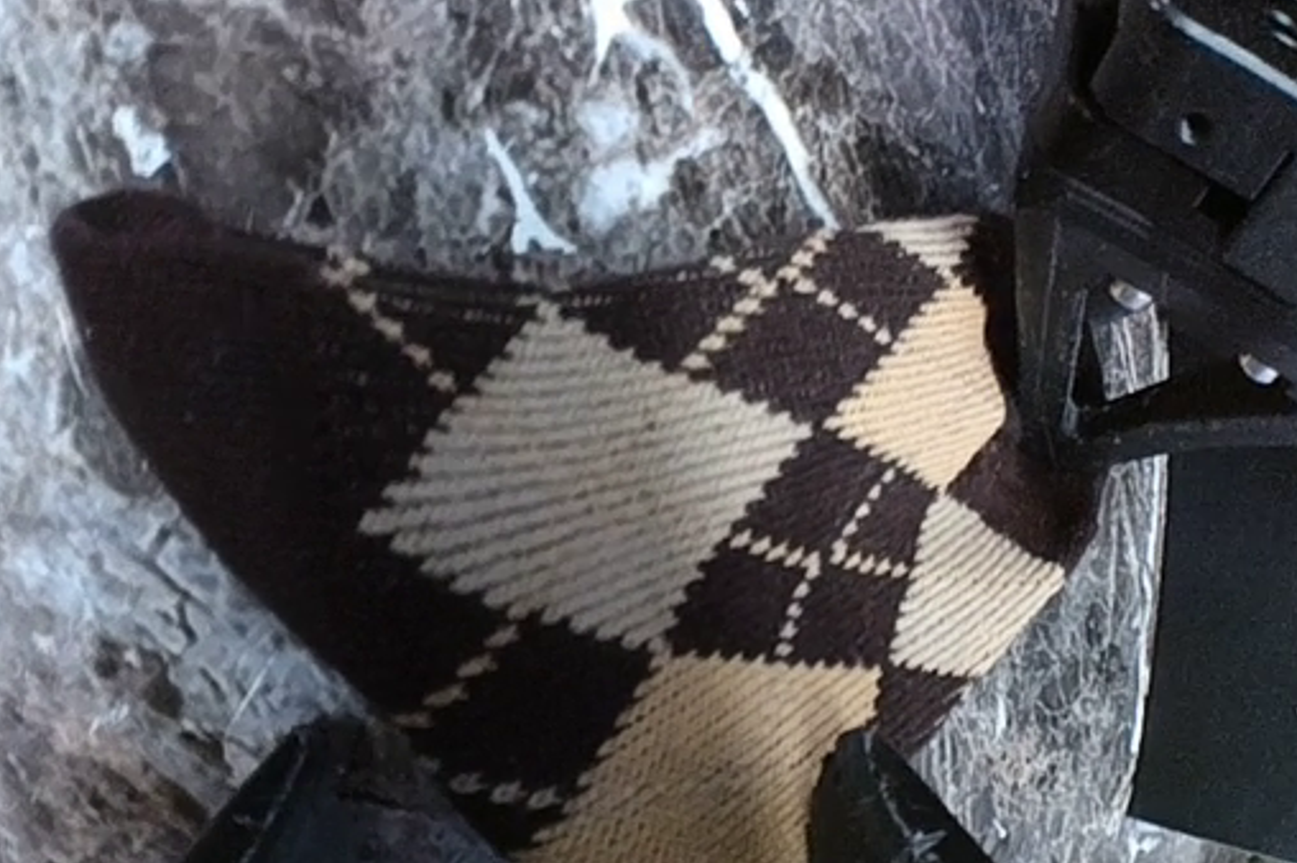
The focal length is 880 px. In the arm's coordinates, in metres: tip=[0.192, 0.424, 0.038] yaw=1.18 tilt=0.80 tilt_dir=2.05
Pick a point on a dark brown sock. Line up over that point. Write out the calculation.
Dark brown sock: pixel (598, 511)
Going straight down, the gripper lands at: (506, 728)
Error right in the picture: about 0.012 m
Error up in the picture: about 0.024 m
Picture right, in the arm's axes = (cos(yaw), sin(yaw)) = (cos(1.18), sin(1.18)) = (0.381, 0.925)
Picture up, in the arm's axes = (-sin(yaw), cos(yaw)) = (-0.925, 0.381)
Move = error right * picture right + error up * picture up = 0.012 * (0.381, 0.925) + 0.024 * (-0.925, 0.381) = (-0.018, 0.020) m
New position = tip + move = (0.192, 0.424) + (-0.018, 0.020) = (0.174, 0.444) m
Distance to move = sqrt((-0.018)^2 + 0.020^2) = 0.027 m
Lined up before the move (within 0.02 m)? 0.027 >= 0.02, so no
